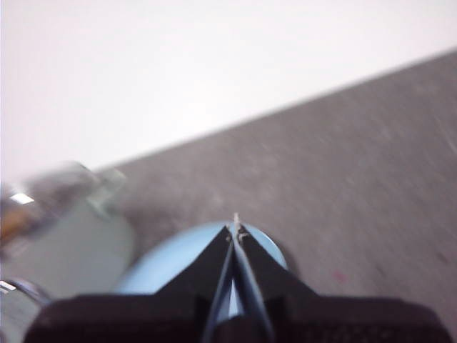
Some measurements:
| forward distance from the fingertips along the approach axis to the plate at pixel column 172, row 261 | 22.0 cm. |
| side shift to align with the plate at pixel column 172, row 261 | 7.7 cm to the left. |
